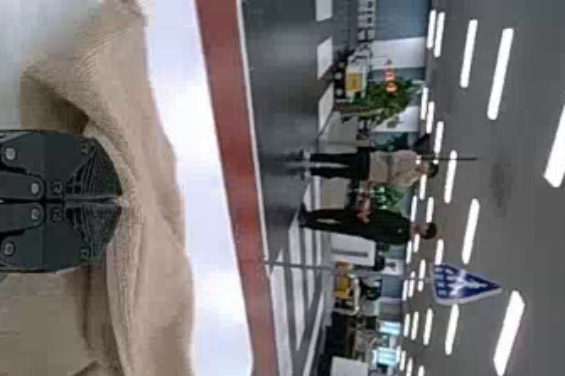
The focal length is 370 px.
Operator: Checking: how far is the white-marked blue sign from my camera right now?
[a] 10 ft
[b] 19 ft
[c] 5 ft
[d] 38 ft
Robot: [a]
